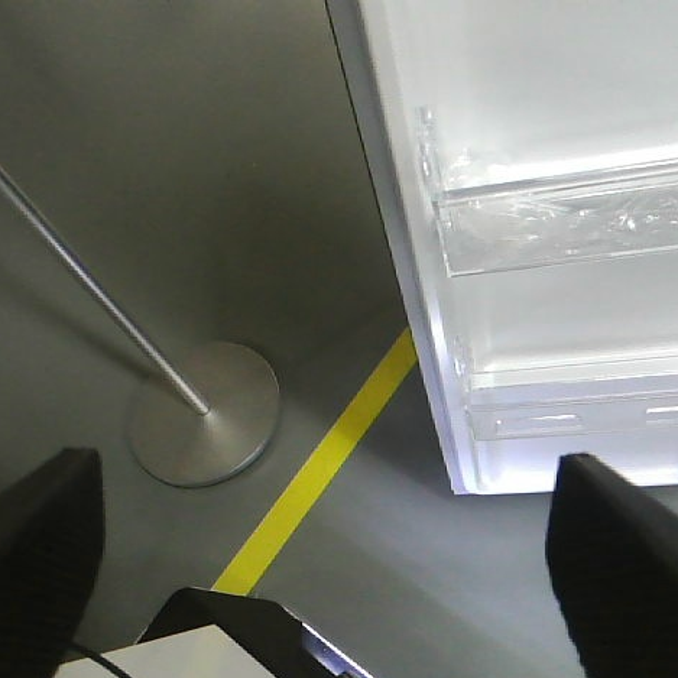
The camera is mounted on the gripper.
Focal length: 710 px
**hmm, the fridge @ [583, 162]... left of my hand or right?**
right

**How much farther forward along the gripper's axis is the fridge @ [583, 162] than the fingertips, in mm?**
402

